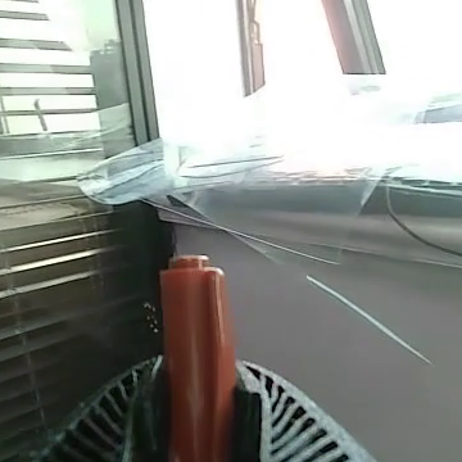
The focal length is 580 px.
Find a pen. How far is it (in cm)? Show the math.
Position in the image: (200, 356)
Opposite edges: (171, 425), (231, 423)
Size in the image = sqrt((231 - 171)**2 + (425 - 423)**2) = 60 px
Real size ~ 1.3 cm
Distance from the camera = focal length * real size / size in the image = 580 * 1.3 / 60 = 12.6 cm
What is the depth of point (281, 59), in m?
0.775
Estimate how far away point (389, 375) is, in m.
0.506
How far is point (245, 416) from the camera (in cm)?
11.6
